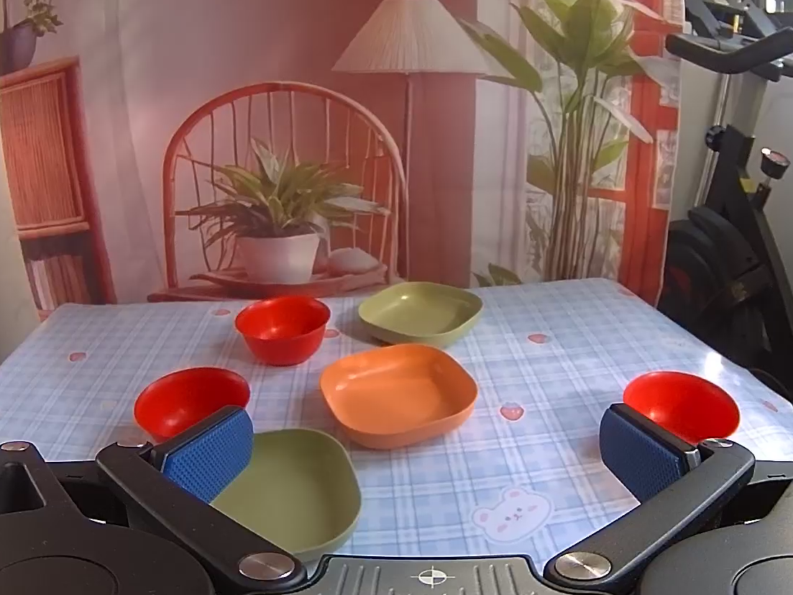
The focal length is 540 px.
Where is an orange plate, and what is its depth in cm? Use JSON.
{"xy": [397, 395], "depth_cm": 57.7}
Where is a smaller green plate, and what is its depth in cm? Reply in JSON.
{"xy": [405, 314], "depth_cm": 75.6}
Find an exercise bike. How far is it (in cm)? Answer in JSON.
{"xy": [724, 281], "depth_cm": 94.5}
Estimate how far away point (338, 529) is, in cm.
39.7
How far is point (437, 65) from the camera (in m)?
0.818
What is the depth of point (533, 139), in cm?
89.3
